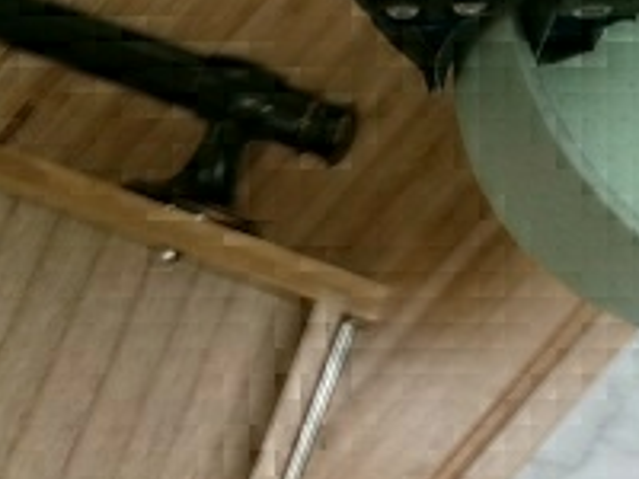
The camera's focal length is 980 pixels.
Say the depth of pixel <439, 110>. Use a full sentence.
Looking through the camera, pixel <439, 110> is about 0.423m away.
how about pixel <59, 11>, is it farther than 0.16m from the camera
(yes/no)
yes
If I'm looking through this camera, how far away is pixel <129, 340>? Use a full sentence.
The estimated depth of pixel <129, 340> from the camera is 0.400m.
What's the z-distance of pixel <84, 451> from the camera? Use a full sentence.
Relative to the camera, pixel <84, 451> sits at a depth of 0.395m.
I'd like the distance from the camera to pixel <576, 324>. Use a full sentence.
The photo places pixel <576, 324> at a depth of 0.413m.
